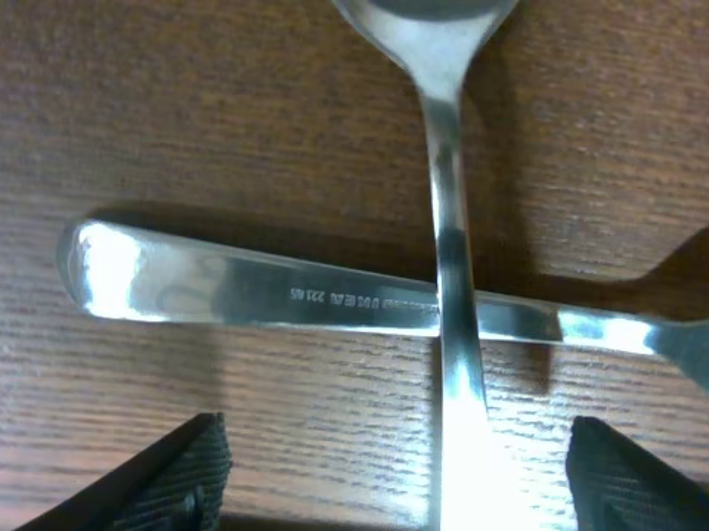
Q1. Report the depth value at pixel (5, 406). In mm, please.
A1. Approx. 109 millimetres.

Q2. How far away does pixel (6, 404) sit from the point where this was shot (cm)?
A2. Approx. 10.9 centimetres.

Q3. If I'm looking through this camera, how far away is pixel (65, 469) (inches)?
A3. Approx. 4.5 inches.

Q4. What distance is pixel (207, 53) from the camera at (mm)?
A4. Approx. 87 millimetres.

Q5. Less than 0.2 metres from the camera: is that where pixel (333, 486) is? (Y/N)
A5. Y.

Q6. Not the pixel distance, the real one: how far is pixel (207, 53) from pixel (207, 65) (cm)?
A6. Approx. 0.2 centimetres.

